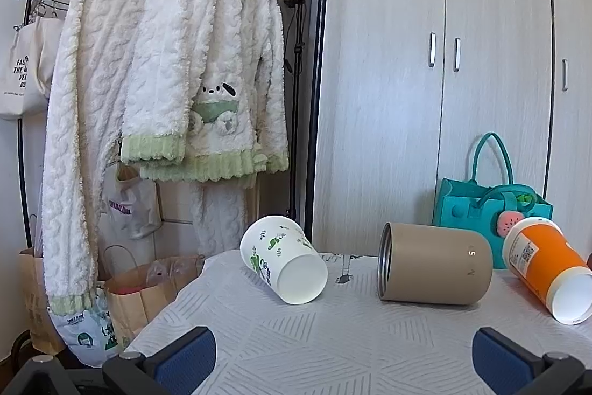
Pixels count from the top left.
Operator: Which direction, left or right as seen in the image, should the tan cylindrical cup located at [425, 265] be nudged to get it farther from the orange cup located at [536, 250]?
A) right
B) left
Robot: B)
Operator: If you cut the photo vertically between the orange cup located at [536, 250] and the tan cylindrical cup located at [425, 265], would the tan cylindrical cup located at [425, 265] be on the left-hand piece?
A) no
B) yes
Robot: B)
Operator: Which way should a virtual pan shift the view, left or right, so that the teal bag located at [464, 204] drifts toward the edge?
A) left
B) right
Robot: A)
